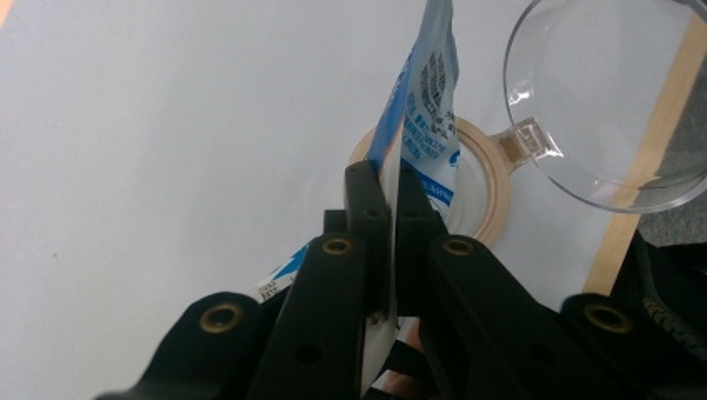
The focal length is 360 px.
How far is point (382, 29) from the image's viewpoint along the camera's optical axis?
27.7 cm

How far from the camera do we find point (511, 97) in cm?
14.5

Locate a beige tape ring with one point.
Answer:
(491, 179)

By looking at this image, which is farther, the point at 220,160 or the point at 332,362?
the point at 220,160

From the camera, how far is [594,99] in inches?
10.37

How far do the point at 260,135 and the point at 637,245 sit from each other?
297 mm

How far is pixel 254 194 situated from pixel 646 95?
0.298m

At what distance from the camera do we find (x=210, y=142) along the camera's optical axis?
27.8cm

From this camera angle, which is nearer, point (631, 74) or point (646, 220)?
point (631, 74)

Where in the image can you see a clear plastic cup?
(601,92)

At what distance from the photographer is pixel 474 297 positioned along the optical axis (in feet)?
0.208

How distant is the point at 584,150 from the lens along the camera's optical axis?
26.2cm

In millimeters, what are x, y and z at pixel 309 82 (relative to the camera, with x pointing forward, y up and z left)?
(277, 90, 34)

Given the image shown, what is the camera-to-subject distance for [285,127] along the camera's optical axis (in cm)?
27.5

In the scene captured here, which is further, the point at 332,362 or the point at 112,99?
the point at 112,99

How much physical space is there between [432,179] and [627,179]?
0.694ft

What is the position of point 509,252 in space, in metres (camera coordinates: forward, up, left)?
(0.261, -0.038, -0.112)

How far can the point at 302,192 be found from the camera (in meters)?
0.271

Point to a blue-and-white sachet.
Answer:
(429,100)

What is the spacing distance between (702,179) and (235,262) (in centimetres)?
25.7
